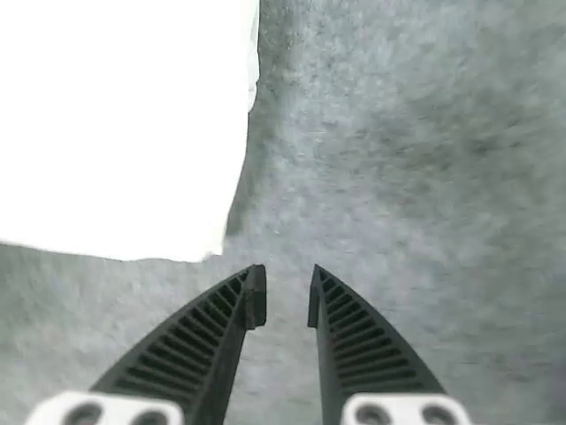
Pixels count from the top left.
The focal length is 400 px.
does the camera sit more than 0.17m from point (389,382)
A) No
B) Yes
A
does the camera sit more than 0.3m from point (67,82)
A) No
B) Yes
A
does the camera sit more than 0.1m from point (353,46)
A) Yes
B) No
A
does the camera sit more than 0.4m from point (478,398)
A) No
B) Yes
A
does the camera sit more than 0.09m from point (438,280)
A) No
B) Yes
B
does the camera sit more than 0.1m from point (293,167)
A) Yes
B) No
A
